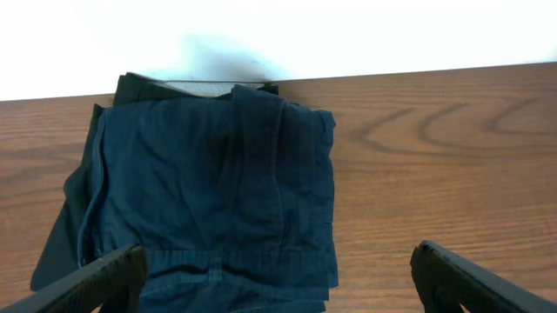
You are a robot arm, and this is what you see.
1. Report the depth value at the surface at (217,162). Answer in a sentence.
The camera sees the surface at (217,162) at a depth of 285 mm.
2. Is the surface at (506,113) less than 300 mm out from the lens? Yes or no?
No
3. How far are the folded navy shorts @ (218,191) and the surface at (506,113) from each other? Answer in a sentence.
Going straight from the folded navy shorts @ (218,191) to the surface at (506,113) covers 441 mm.
